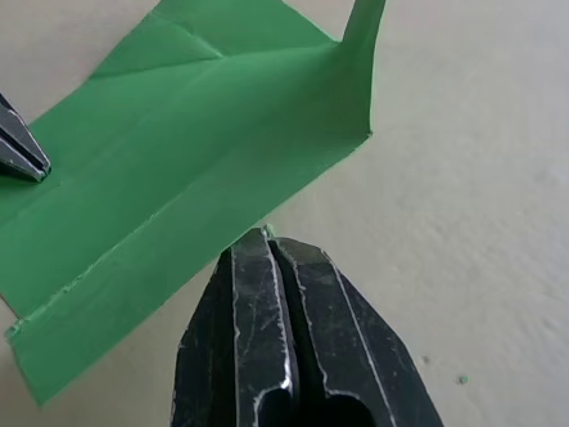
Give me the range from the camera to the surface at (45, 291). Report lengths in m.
0.139 meters from the camera.

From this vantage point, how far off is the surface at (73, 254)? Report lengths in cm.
Close to 14.6 centimeters.

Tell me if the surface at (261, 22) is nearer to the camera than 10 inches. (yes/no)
yes

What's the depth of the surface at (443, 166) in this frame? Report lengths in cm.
Depth: 15.0 centimeters.

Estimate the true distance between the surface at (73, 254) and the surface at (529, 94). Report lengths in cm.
Around 15.0 centimeters, point to point.

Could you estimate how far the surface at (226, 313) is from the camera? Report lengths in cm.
Depth: 6.9 centimeters.

